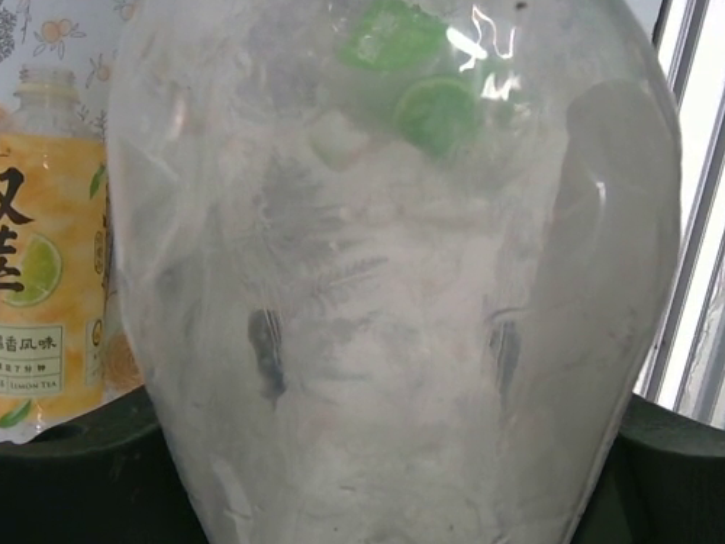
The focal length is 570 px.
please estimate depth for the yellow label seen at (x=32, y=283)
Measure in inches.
12.0 in
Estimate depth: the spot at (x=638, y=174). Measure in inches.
12.2 in
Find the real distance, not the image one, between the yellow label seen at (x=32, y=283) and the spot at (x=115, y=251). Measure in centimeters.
6.0 cm
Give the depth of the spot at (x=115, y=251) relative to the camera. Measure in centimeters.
35.7 cm
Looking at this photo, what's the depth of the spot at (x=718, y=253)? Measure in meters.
0.302 m
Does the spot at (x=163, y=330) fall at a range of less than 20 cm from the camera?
No
